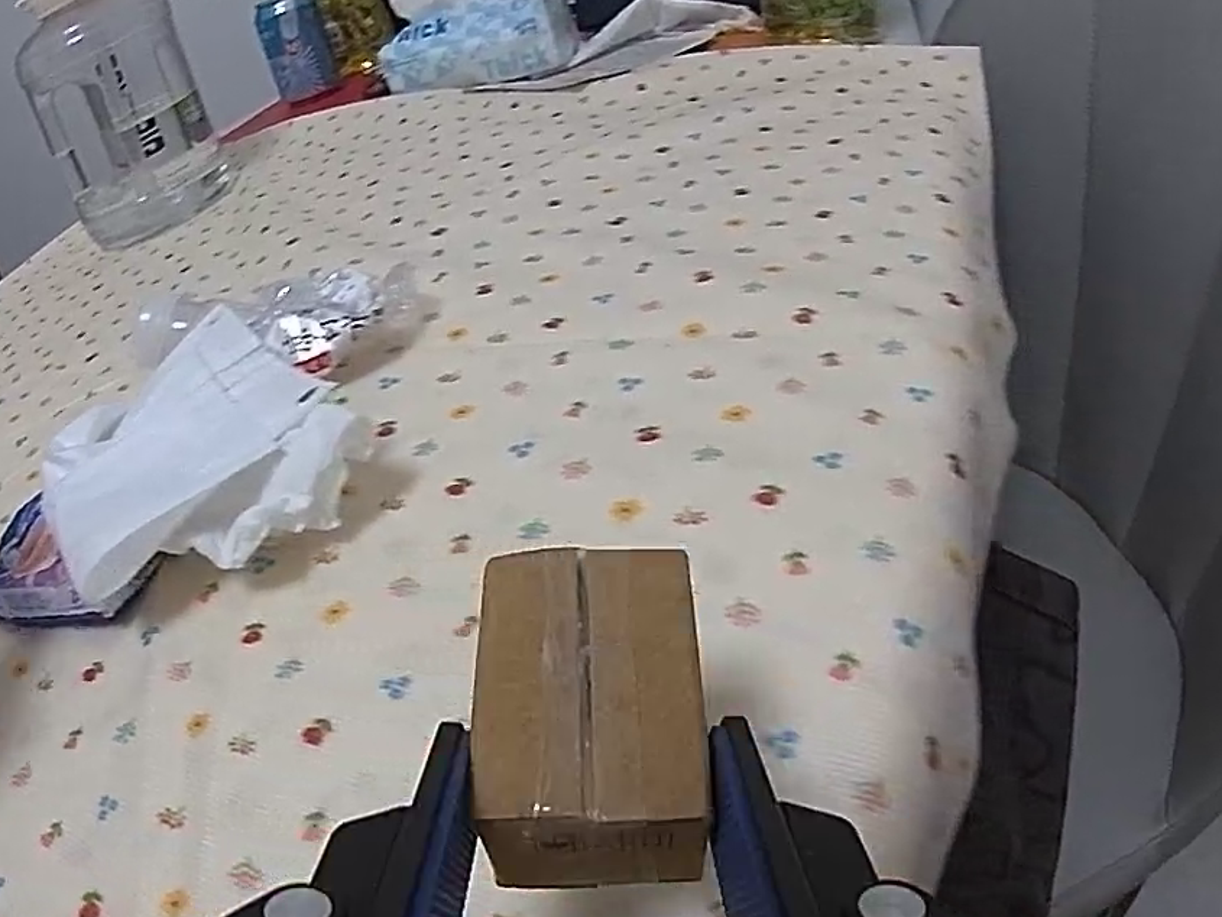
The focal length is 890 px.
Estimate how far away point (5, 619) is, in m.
0.259
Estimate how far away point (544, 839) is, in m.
0.110
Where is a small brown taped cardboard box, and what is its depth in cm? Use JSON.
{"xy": [589, 700], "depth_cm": 11.6}
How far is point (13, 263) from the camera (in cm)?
161.0
